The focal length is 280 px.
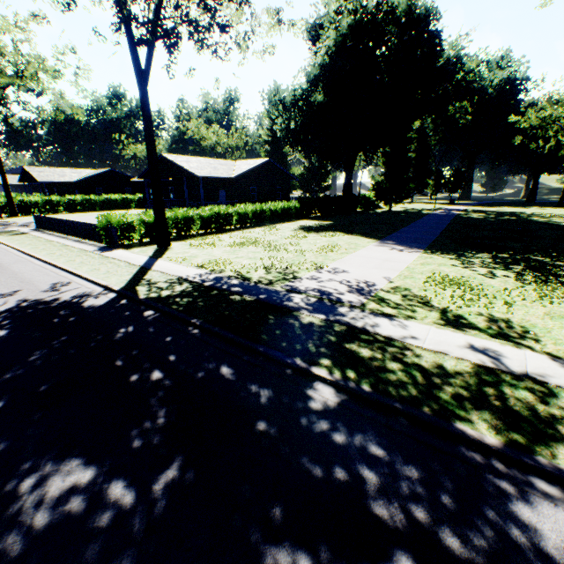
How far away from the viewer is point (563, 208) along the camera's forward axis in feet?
151

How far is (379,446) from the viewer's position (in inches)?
153

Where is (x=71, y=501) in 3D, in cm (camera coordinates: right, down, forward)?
(-238, 249, 320)

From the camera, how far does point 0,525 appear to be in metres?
2.97

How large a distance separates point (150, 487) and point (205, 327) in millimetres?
3903

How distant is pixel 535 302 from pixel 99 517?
11391mm

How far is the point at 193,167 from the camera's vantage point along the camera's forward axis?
2803cm

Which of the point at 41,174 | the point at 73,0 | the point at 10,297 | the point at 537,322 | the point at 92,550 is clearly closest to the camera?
the point at 92,550

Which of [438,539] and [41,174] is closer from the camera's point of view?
[438,539]

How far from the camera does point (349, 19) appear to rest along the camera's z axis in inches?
1093

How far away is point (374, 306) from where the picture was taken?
844 centimetres

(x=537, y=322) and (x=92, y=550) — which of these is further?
(x=537, y=322)

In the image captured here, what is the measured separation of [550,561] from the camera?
8.78 feet

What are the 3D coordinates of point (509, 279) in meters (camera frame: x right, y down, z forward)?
(8.71, -0.08, 10.78)

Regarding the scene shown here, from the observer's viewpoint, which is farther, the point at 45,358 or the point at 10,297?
the point at 10,297

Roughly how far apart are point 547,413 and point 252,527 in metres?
4.57

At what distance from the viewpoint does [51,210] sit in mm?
39812

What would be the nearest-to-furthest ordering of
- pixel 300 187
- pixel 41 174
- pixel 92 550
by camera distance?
1. pixel 92 550
2. pixel 41 174
3. pixel 300 187

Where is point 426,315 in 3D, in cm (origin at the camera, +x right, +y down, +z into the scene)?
(403, 92, 784)

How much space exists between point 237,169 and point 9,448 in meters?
32.2

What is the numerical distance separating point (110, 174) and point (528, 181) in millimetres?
104335

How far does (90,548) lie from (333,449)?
2.82m

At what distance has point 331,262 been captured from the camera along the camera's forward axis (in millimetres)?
13461
